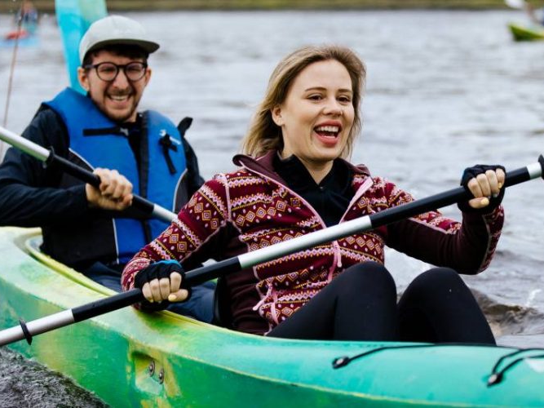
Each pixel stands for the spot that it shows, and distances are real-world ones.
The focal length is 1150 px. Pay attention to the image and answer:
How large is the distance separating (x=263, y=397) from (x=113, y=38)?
76.1 inches

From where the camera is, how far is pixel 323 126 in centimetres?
337

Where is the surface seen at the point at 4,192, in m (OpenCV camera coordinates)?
(-1.00, -0.04, 4.33)

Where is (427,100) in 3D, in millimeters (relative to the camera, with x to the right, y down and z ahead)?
(2049, -1358, 15036)

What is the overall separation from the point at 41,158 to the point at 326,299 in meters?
1.50

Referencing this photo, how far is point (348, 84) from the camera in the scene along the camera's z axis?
11.2ft

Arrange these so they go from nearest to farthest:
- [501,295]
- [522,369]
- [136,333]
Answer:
[522,369], [136,333], [501,295]

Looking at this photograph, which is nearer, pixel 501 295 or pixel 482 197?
pixel 482 197

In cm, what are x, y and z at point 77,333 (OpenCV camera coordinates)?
(-68, 46, 407)

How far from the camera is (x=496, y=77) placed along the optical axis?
18.4m

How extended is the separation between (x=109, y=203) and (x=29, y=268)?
0.67 metres

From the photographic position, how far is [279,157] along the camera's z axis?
3506 millimetres

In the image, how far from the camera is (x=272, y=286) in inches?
134

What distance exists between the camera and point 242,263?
329cm

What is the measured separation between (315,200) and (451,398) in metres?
0.99

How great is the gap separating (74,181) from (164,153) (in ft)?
1.33

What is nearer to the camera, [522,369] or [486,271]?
[522,369]

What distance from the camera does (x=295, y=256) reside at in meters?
3.40

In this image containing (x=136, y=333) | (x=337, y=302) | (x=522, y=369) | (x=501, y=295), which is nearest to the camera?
(x=522, y=369)

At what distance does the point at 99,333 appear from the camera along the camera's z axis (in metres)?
3.88

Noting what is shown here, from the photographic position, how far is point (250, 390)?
10.2 ft

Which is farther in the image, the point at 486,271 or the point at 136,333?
the point at 486,271

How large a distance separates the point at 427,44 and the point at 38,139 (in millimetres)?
23702
